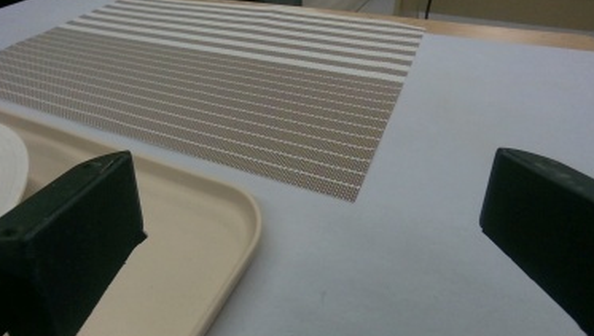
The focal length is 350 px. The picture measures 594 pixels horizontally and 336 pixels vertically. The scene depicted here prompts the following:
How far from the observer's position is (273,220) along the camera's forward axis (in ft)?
0.658

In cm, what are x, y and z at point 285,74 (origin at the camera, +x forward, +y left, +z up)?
(32.9, 1.1, 8.9)

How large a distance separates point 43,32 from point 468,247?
536 millimetres

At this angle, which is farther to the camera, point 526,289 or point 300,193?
point 300,193

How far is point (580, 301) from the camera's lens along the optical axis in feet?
0.200

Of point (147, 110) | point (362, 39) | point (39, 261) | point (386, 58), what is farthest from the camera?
point (362, 39)

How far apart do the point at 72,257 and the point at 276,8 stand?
0.471 metres

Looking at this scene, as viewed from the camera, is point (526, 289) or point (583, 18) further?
point (583, 18)

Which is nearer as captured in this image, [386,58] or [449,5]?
[386,58]

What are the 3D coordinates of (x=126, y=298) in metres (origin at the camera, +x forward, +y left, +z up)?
(0.164, 0.082, -0.063)

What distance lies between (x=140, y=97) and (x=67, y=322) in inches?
10.98

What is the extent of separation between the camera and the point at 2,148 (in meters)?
0.213

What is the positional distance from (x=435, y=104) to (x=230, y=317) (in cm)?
22.5

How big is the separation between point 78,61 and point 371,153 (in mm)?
334

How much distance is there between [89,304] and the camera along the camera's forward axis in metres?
0.067

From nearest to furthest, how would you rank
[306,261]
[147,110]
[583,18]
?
1. [306,261]
2. [147,110]
3. [583,18]

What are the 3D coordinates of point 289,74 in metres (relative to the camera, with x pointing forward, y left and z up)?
(0.329, 0.008, 0.089)

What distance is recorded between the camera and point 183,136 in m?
0.262

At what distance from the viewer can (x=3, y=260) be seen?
5.3 centimetres

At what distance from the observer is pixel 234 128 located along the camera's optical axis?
10.55 inches

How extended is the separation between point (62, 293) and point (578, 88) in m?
0.371

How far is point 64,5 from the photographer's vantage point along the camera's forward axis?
0.517 m

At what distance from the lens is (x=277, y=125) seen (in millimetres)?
269
